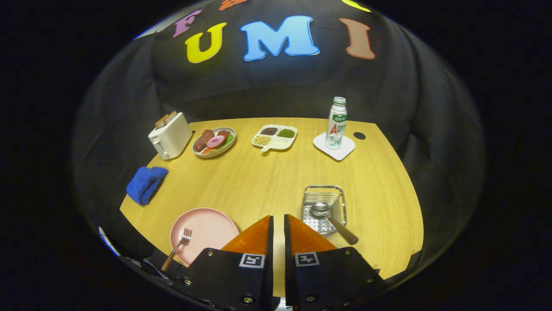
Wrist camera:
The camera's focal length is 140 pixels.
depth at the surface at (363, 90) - 55 cm.
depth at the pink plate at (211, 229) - 27 cm.
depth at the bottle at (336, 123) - 42 cm.
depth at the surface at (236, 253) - 7 cm.
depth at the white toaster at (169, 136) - 45 cm.
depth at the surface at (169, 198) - 35 cm.
